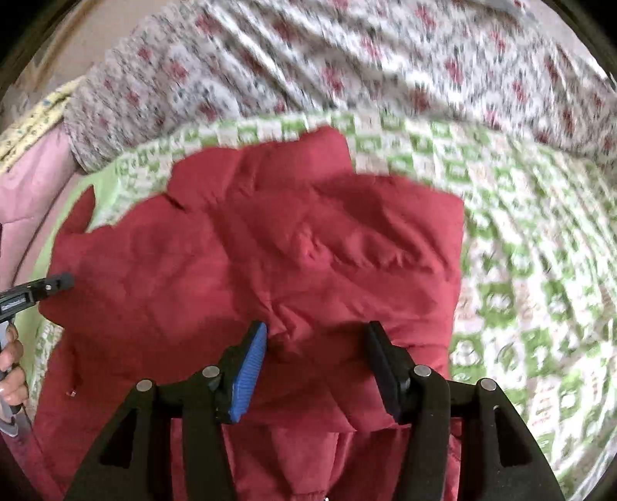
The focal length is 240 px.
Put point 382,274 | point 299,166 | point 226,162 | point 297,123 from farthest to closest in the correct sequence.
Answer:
point 297,123 > point 226,162 > point 299,166 > point 382,274

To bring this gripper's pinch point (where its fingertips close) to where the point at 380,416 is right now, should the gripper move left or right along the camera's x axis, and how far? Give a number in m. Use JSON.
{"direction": "right", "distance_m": 0.032}

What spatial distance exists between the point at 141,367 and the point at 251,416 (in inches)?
3.73

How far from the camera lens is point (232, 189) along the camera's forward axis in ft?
0.880

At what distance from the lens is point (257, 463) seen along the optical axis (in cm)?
9.8

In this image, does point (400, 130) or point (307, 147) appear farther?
point (400, 130)

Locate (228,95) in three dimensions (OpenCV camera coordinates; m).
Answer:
(-0.150, -0.299, 0.323)

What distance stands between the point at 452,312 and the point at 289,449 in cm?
12.8

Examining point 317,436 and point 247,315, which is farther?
point 247,315

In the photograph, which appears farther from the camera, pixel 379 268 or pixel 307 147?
pixel 307 147

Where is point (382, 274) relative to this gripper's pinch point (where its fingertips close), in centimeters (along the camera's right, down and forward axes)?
(4.1, -3.0, 1.1)

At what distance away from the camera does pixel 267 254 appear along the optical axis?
0.160 m

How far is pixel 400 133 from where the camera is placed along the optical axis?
0.299m

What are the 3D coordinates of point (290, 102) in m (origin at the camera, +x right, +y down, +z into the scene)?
(-0.038, -0.279, 0.341)

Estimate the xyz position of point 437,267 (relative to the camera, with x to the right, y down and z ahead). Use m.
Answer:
(0.079, 0.003, 0.136)

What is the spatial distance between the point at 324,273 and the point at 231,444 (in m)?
0.126

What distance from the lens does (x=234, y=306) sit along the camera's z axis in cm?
14.7

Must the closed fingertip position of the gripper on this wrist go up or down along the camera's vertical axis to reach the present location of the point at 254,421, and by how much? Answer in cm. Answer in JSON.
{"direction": "down", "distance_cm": 4.9}

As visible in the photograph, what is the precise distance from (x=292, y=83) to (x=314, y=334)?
38.4 cm

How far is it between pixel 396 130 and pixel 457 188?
135 millimetres

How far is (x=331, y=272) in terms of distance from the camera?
0.481ft

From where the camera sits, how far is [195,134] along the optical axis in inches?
14.42

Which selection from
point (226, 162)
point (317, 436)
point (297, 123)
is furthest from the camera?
point (297, 123)

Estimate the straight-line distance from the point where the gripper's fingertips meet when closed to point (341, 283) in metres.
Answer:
0.032

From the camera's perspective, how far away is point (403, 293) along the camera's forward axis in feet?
0.431

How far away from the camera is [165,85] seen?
0.950 feet

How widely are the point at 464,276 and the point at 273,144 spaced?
0.269 metres
